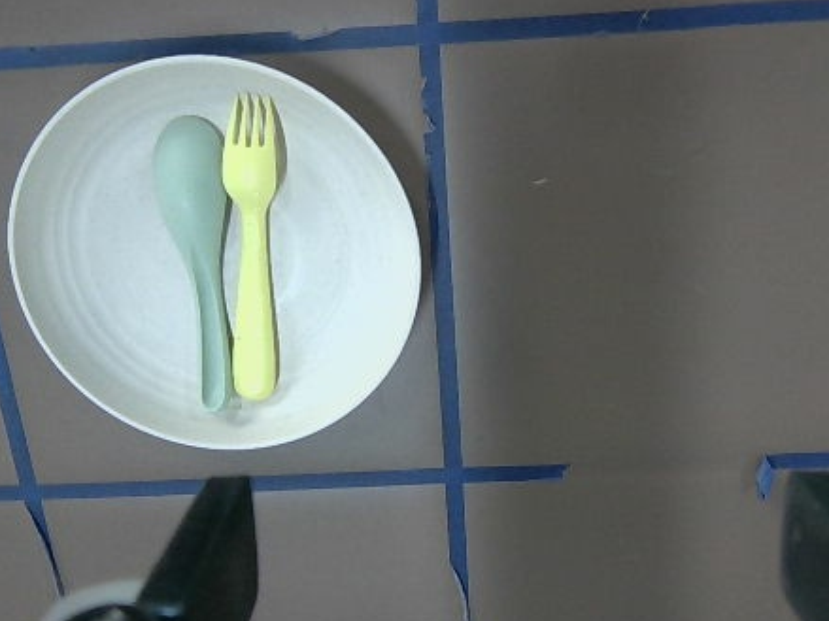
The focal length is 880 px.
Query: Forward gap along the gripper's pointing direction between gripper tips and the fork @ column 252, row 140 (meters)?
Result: Approx. 0.270 meters.
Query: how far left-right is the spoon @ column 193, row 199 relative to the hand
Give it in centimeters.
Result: Should be 14.1 centimeters to the left.
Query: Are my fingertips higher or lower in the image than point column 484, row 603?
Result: The fingertips are higher in the image.
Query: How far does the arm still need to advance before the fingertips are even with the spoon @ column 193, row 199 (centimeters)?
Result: 26.9 centimeters more.
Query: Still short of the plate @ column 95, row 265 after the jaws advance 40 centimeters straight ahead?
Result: Nope
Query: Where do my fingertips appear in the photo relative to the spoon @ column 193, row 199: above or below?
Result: In the photo, the fingertips are below the spoon @ column 193, row 199.
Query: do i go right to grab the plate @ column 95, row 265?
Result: Nope
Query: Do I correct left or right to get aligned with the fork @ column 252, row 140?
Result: Looks like left.
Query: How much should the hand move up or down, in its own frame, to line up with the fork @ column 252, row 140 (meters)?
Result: You'd move 0.050 meters up.
